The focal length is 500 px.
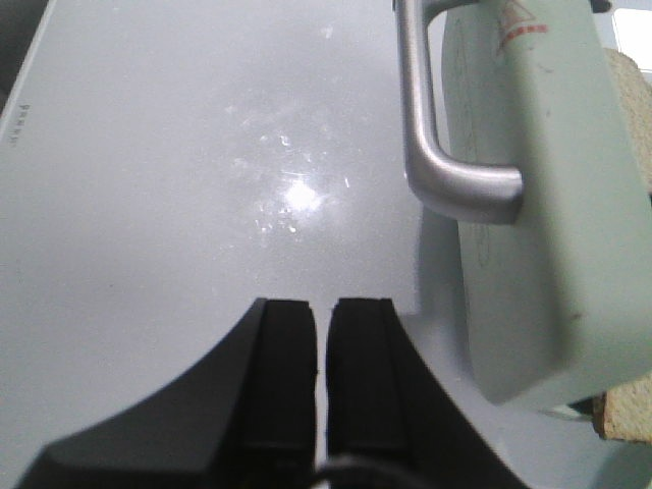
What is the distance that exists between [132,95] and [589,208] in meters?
0.424

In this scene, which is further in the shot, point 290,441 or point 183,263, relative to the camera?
point 183,263

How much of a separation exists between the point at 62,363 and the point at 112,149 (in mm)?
184

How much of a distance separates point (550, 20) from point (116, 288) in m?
0.340

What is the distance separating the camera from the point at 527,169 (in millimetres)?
171

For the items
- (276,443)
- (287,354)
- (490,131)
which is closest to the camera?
(276,443)

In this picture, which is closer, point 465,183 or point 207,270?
point 465,183

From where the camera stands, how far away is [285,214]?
1.384 ft

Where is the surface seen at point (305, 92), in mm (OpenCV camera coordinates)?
(-21, -125, 480)

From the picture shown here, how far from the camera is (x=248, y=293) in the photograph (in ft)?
1.278

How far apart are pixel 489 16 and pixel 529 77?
0.054m

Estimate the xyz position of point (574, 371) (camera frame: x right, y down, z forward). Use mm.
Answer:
(79, 48, 160)

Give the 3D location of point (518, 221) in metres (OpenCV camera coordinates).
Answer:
(0.068, 0.000, 0.177)

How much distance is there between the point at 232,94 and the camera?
475mm

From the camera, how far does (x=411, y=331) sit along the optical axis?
1.255ft

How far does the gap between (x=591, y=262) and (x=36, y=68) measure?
50.7 centimetres

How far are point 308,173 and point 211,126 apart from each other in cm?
10.1

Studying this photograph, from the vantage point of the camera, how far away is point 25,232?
1.322 ft

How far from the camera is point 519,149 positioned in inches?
6.94

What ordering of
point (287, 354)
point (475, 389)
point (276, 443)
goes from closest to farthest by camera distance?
point (276, 443)
point (287, 354)
point (475, 389)

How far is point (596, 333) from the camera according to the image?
0.147 m

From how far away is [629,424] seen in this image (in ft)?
0.948
